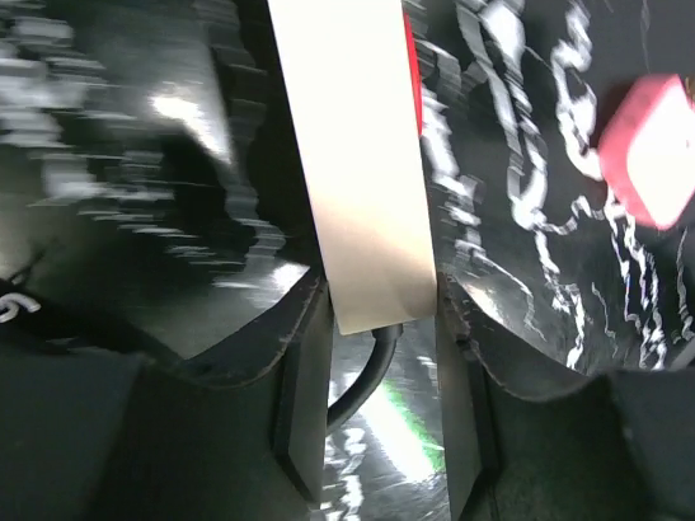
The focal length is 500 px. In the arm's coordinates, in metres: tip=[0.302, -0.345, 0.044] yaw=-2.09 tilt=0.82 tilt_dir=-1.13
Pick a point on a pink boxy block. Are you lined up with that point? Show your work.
Pink boxy block: pixel (654, 151)
Going straight down, the gripper lands at: (386, 284)
Error right in the image ≈ 0.156 m
Error up in the image ≈ 0.034 m
Image right, in the arm's axes = (cos(yaw), sin(yaw)) = (cos(-2.09), sin(-2.09)) = (-0.496, -0.868)
Image up, in the arm's axes = (-sin(yaw), cos(yaw)) = (0.868, -0.496)
Move = error right * image right + error up * image up = 0.156 * (-0.496, -0.868) + 0.034 * (0.868, -0.496) = (-0.048, -0.152) m
New position = tip + move = (0.302, -0.345) + (-0.048, -0.152) = (0.254, -0.497) m
Distance to move = sqrt((-0.048)^2 + (-0.152)^2) = 0.159 m
Lined up (within 0.02 m)? 0.159 >= 0.02, so no
